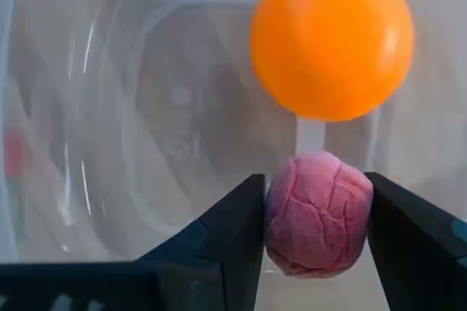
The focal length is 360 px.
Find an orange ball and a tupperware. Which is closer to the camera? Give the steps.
Orange ball: at (332, 36), depth ≈ 10.2 cm
Tupperware: at (25, 93), depth ≈ 14.6 cm
Comparison: 10.2 < 14.6
Answer: orange ball
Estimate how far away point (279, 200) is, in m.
0.091
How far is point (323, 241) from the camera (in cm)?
8.7
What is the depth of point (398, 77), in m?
0.110
